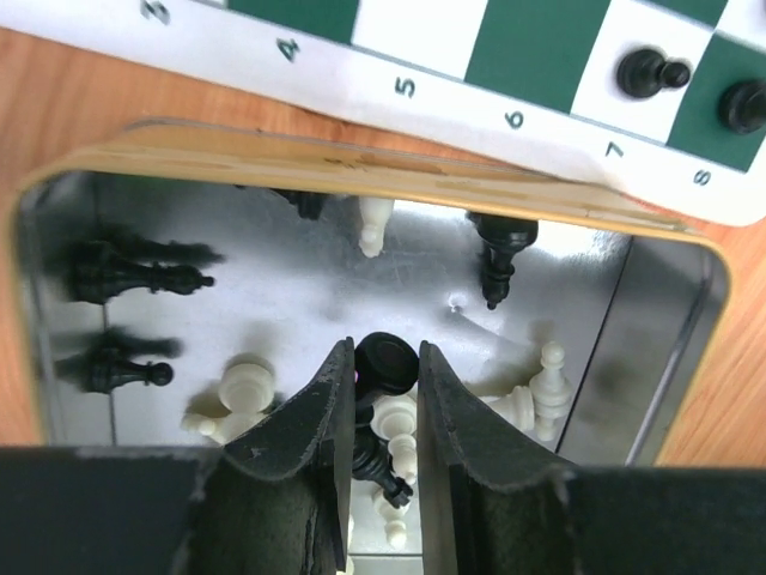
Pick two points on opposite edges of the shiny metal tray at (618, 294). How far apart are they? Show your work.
Actual size ≈ 18.1 cm
Opposite edges: (27, 306), (710, 331)
Apparent size = √((710 − 27)² + (331 − 306)²) = 683 px
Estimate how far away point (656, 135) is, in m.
0.175
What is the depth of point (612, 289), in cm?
19.5
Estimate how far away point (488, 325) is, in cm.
19.6
